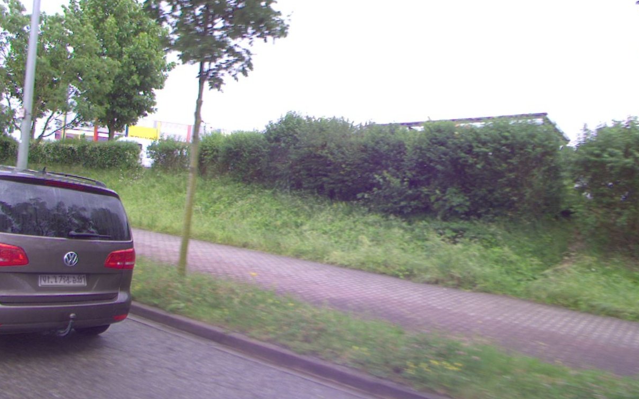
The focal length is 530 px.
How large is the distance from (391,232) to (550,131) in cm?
504

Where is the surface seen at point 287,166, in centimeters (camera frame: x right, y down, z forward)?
(-111, -113, 1919)

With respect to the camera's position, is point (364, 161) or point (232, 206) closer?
point (364, 161)

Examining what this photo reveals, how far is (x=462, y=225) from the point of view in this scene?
45.0 ft

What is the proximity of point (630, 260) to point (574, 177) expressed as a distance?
237cm

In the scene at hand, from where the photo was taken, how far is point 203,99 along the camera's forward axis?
8.02 metres

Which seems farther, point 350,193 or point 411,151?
point 350,193

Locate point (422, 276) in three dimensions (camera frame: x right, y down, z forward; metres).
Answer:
(2.33, 1.68, 11.62)

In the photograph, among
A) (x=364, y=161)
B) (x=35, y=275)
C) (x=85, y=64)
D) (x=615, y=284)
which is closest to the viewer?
(x=35, y=275)

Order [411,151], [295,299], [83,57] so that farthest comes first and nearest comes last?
[83,57] → [411,151] → [295,299]

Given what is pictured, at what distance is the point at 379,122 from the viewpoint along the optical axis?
756 inches

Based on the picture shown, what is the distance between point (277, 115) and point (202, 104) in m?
11.5

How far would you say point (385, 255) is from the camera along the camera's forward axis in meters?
12.6

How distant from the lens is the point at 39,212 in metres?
4.97

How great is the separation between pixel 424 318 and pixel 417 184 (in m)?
9.19

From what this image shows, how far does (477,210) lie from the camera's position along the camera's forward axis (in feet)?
49.2

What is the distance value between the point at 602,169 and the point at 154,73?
24456 millimetres

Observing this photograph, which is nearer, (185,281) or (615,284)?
(185,281)

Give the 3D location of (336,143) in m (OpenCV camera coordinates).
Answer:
(0.59, -1.73, 17.15)

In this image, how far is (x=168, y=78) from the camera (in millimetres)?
31710

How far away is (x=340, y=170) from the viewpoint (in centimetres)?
1742

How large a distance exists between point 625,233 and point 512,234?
2.75m

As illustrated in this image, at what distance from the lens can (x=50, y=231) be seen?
4942 mm
